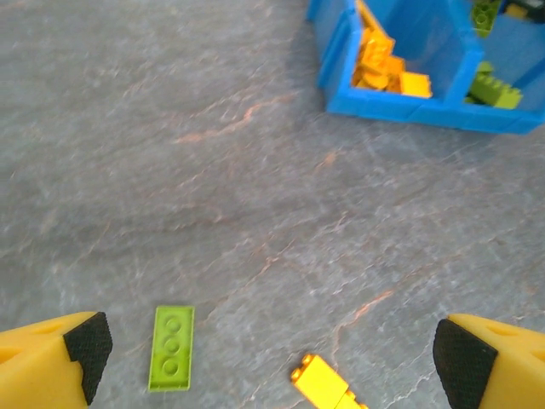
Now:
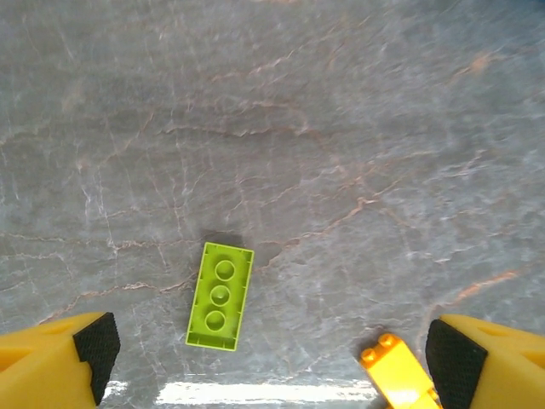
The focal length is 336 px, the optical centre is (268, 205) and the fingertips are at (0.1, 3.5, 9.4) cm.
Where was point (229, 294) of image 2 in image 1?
[179, 344]
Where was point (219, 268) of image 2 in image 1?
[169, 325]
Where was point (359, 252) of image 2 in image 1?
[274, 297]
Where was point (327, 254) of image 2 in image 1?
[250, 302]
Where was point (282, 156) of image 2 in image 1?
[206, 238]
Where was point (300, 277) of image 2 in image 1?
[233, 323]
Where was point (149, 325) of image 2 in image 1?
[117, 386]
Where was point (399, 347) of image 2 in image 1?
[315, 361]
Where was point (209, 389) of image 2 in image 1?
out of view
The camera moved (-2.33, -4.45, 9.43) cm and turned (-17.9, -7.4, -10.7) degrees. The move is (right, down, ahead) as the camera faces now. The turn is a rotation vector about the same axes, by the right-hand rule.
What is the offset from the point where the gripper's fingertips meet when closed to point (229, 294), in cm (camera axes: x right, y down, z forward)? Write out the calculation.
Match in image 1: (179, 344)
Lens distortion: small
Corrected for the turn = (179, 344) rotated by (17.9, 7.4, 10.7) degrees = (216, 217)
Disparity in y = 217 - 294 = -77 px
Pixels from centre = 217 - 205 = 12 px
Depth = (focal length × move down - pixels from centre × move ahead) / disparity = (336 × (-4.45) - 12 × 9.43) / (-77) = (-1495.2 - 113.16) / (-77) = -1608.36 / (-77) = 20.9 cm
Right of the camera = (x - centre x) × depth / focal length = (229 - 268) × 20.9 / 336 = -2.4 cm
Down from the camera = (y - centre y) × depth / focal length = (294 - 205) × 20.9 / 336 = 5.5 cm
From the fingertips = (right, down, depth) - fingertips = (-2.4, 5.5, 20.9) - (0.1, 3.5, 9.4) = (-2.5, 2.0, 11.5) cm
Between the fingers? no
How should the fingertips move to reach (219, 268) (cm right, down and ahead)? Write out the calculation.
Match in image 1: (169, 325)
Lens distortion: small
Corrected for the turn = (169, 325) rotated by (17.9, 7.4, 10.7) degrees = (209, 199)
Disparity in y = 199 - 268 = -69 px
Pixels from centre = 199 - 205 = -6 px
Depth = (focal length × move down - pixels from centre × move ahead) / disparity = (336 × (-4.45) - (-6) × 9.43) / (-69) = (-1495.2 - (-56.58)) / (-69) = -1438.62 / (-69) = 20.8 cm
Right of the camera = (x - centre x) × depth / focal length = (219 - 268) × 20.8 / 336 = -3.0 cm
Down from the camera = (y - centre y) × depth / focal length = (268 - 205) × 20.8 / 336 = 3.9 cm
From the fingertips = (right, down, depth) - fingertips = (-3.0, 3.9, 20.8) - (0.1, 3.5, 9.4) = (-3.1, 0.4, 11.4) cm
Between the fingers? no
